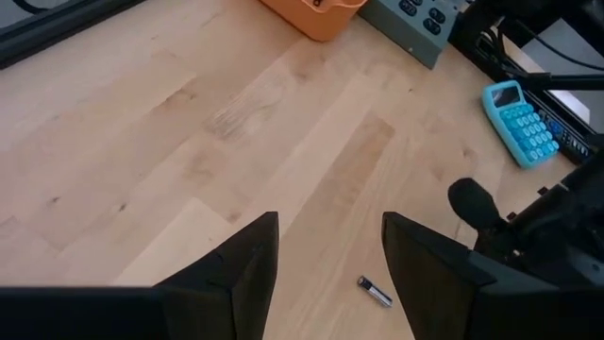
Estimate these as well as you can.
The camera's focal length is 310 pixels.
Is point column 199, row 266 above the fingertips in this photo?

no

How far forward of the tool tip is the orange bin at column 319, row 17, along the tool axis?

34.6 cm

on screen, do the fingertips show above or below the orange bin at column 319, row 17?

below

